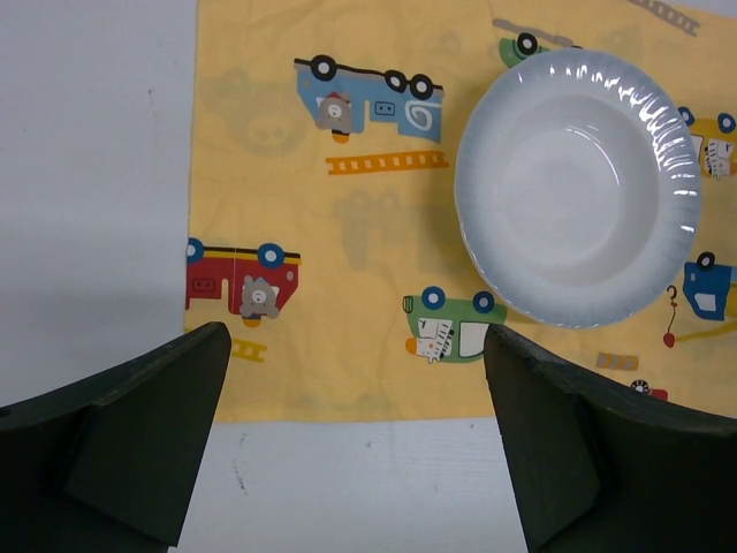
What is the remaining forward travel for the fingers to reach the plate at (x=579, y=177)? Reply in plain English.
Approximately 8.2 in.
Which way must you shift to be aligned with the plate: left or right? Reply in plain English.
Right, judging by the image.
